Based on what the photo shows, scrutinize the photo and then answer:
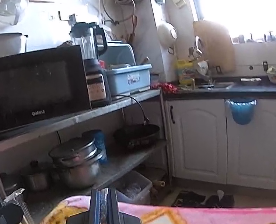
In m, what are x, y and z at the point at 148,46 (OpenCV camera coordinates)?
(0.098, -0.542, 1.823)

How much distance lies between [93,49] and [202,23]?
1.148 metres

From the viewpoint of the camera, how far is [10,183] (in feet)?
2.959

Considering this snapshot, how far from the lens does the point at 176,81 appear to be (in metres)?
1.980

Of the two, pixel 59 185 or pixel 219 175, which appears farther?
pixel 219 175

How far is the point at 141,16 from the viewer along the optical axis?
1.778 meters

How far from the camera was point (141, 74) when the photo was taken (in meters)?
1.456

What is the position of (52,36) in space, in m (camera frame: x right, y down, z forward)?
(-0.510, -0.480, 1.282)

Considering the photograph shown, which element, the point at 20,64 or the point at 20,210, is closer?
the point at 20,210

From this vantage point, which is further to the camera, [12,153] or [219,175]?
[219,175]

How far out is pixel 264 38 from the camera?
1598mm

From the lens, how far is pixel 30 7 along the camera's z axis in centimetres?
114.9

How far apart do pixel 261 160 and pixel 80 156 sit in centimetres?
110.3

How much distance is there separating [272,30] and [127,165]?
1.574 meters

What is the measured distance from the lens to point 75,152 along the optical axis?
957mm

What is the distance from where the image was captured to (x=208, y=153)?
1.475 metres

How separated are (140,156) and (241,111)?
65.4cm

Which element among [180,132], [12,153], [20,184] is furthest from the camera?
[180,132]

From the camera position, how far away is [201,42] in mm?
1663

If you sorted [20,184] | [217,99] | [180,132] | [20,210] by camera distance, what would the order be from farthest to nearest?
1. [180,132]
2. [217,99]
3. [20,184]
4. [20,210]

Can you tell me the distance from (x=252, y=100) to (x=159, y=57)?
845mm

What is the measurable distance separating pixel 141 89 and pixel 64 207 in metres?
1.000

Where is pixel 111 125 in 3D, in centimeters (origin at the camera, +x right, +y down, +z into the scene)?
(-19.9, 9.7, 167.2)
